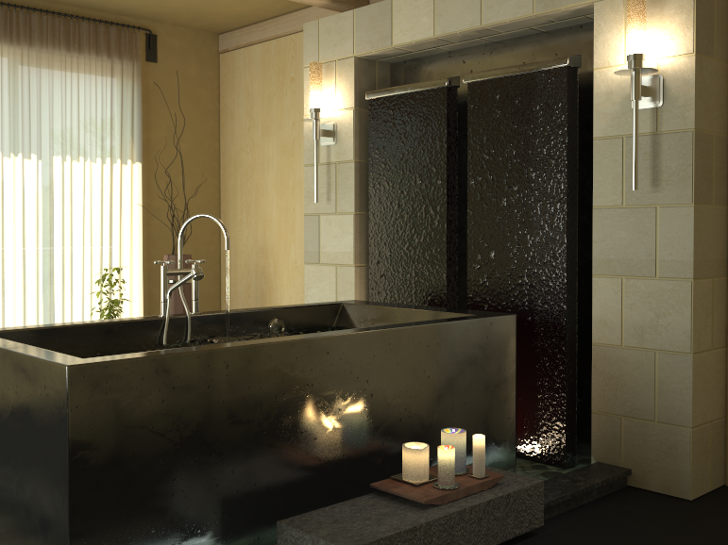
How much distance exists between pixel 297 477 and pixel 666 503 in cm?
160

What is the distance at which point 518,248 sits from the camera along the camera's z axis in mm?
4132

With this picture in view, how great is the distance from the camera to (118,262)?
586 centimetres

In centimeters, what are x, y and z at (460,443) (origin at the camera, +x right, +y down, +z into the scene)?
(35, 62, 308)

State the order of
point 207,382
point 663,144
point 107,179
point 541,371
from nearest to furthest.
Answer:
1. point 207,382
2. point 663,144
3. point 541,371
4. point 107,179

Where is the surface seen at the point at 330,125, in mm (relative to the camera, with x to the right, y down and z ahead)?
(-206, -888, 5039)

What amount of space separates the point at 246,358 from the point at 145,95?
3.78m

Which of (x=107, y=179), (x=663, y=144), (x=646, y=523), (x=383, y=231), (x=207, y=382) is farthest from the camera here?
(x=107, y=179)

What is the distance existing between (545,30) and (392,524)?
2.74 meters

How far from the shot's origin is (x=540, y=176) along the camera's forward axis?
159 inches

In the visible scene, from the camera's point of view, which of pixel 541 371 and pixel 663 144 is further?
pixel 541 371

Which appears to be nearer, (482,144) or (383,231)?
(482,144)

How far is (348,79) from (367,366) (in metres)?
2.31

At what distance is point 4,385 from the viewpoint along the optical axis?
2.68 m

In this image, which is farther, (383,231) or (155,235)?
(155,235)

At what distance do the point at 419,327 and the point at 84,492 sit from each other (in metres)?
1.48

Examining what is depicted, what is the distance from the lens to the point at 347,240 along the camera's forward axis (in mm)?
4983

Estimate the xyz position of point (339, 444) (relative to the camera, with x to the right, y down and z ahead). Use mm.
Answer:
(-91, 630, 3081)

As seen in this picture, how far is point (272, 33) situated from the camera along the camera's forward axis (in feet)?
19.5

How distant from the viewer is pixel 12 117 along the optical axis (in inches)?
209

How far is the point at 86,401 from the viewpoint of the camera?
238cm

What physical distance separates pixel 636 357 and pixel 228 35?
4.06m

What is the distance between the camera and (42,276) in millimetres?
5480
